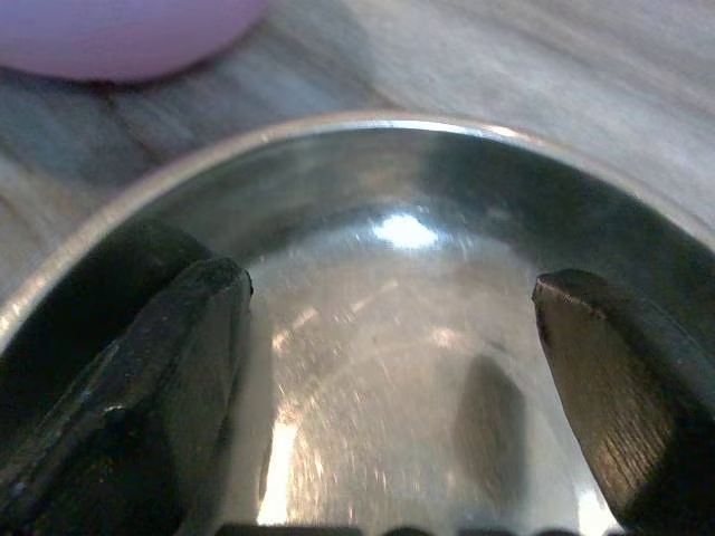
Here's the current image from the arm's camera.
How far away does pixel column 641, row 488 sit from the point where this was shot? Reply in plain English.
The camera is 0.065 m from pixel column 641, row 488.
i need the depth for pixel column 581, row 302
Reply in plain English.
Close to 0.082 m.
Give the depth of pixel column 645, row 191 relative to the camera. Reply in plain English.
0.105 m.
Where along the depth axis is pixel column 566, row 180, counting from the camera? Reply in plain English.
Close to 0.111 m.
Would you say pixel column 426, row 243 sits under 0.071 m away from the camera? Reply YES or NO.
NO
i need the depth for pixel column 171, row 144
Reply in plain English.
Depth: 0.124 m.
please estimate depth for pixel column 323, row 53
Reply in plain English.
0.157 m or so.
